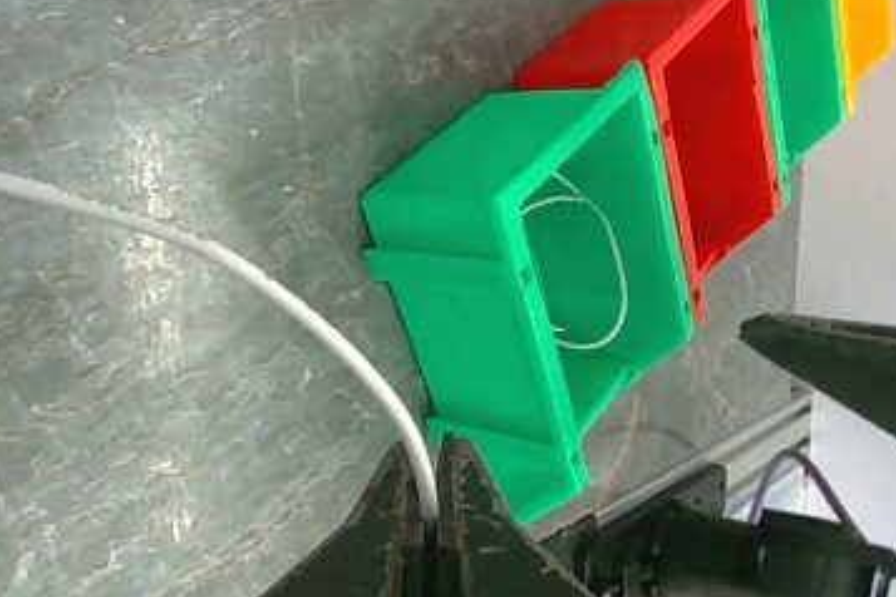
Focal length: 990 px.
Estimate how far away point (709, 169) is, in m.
0.56
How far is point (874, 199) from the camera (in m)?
0.82
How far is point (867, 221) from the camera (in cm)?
82.6
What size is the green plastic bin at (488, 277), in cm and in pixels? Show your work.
Physical span ≈ 17.5 cm
Edges: (493, 97), (574, 495)
Span in pixels = √((574 - 493)² + (495 - 97)²) = 406 px
